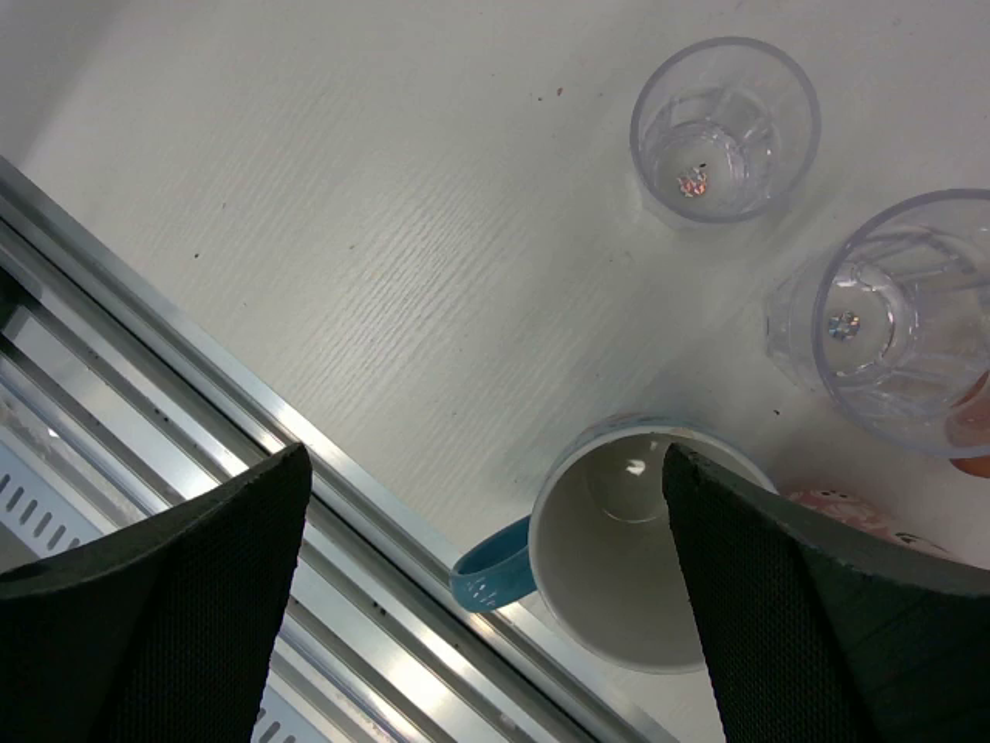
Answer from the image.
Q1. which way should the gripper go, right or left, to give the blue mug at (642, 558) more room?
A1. left

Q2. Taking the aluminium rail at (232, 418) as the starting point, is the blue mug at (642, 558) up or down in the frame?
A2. down

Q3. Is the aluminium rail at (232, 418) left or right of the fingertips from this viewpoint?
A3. left

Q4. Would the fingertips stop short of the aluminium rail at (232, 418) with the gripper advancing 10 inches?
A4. no

